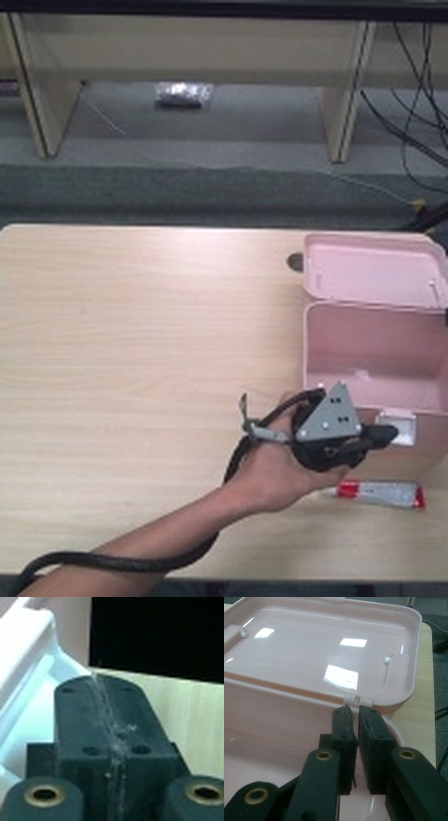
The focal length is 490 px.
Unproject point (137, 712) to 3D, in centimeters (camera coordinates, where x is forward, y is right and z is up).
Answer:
(9.5, 0.5, -0.1)

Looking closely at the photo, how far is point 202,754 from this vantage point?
0.899ft

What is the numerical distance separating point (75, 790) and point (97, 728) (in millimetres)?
19

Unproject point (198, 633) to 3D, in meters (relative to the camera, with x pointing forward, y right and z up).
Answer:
(1.054, 0.180, 0.160)

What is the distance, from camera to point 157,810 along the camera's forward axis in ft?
0.26

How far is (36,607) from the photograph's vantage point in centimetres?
12.2

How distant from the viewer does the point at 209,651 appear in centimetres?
108.1

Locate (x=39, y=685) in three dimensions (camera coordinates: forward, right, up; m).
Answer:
(0.103, -0.016, 0.005)

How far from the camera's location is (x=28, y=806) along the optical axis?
0.07 m

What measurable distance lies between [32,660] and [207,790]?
0.04 meters

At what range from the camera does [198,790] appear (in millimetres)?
74

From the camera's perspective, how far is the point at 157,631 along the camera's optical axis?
1059mm

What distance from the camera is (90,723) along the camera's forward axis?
8.9 cm

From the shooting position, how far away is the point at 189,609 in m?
1.02
